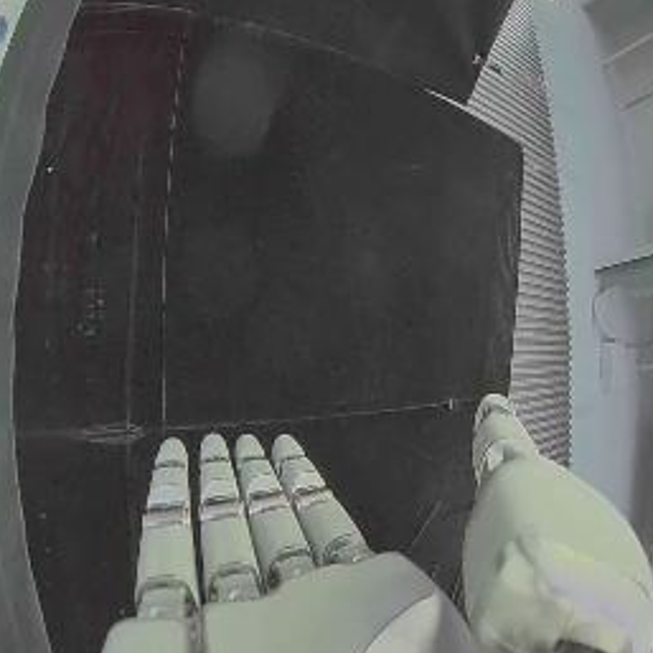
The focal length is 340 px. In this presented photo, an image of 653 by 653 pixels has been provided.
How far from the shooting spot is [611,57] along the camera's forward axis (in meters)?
1.678

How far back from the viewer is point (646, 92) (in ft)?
4.859

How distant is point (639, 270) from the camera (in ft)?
4.182

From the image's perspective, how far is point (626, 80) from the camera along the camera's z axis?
1606 mm

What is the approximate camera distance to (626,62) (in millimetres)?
1586
